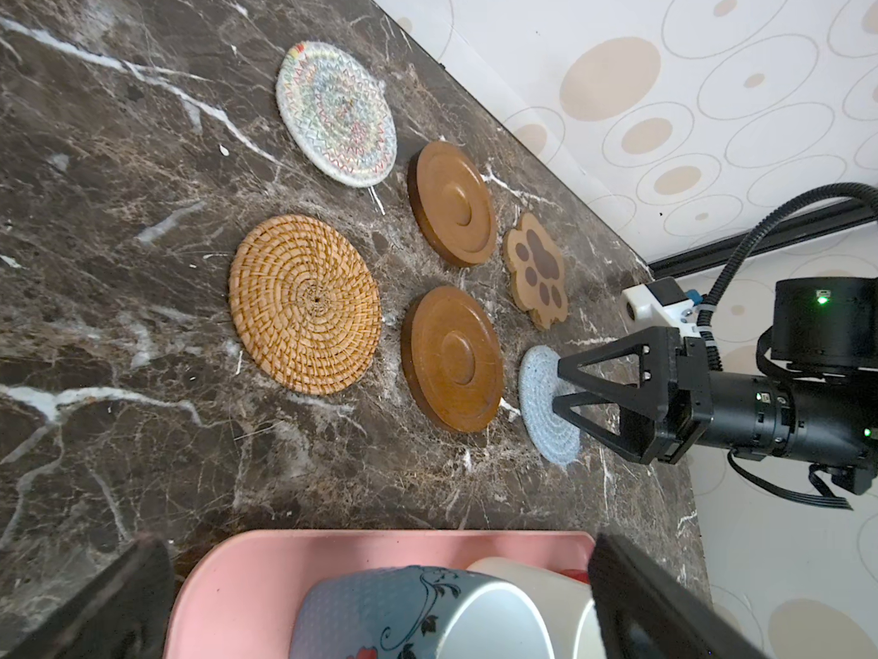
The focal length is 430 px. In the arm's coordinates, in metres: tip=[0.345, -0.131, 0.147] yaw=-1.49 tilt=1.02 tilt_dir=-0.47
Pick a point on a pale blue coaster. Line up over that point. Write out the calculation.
Pale blue coaster: at (542, 376)
Spot straight below the gripper: (175, 528)
Error right in the picture: about 0.308 m
Error up in the picture: about 0.106 m
Picture right, in the arm's axes = (cos(yaw), sin(yaw)) = (cos(-1.49), sin(-1.49)) = (0.081, -0.997)
Picture up, in the arm's axes = (-sin(yaw), cos(yaw)) = (0.997, 0.081)
Move = error right * picture right + error up * picture up = 0.308 * (0.081, -0.997) + 0.106 * (0.997, 0.081) = (0.131, -0.298) m
New position = tip + move = (0.345, -0.131) + (0.131, -0.298) = (0.476, -0.429) m
Distance to move = sqrt(0.131^2 + (-0.298)^2) = 0.326 m
Lined up already (within 0.02 m)? 0.326 >= 0.02, so no
